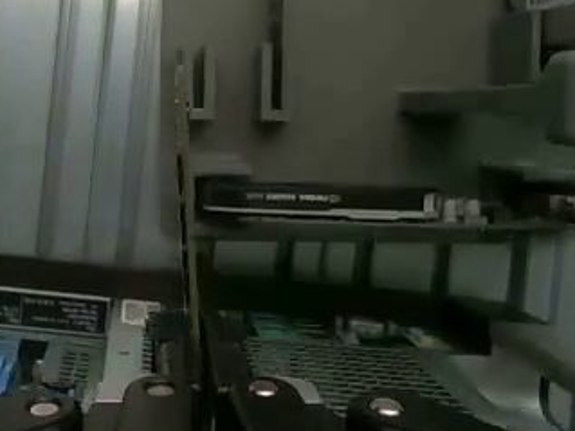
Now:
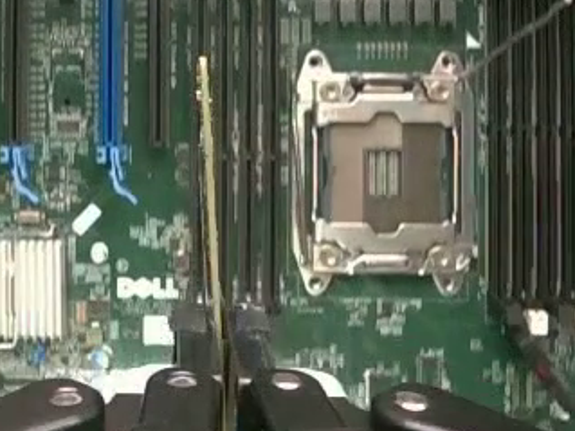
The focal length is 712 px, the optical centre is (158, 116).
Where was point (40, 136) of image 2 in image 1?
out of view
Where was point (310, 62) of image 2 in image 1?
out of view
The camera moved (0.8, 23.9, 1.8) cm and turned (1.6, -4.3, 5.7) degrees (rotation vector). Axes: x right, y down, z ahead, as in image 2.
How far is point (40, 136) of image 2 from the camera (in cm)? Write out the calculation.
In image 1: out of view, so can't triangulate
Estimated depth ≈ 31.3 cm
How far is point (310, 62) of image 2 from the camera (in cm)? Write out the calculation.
In image 1: out of view, so can't triangulate
Estimated depth ≈ 30.7 cm
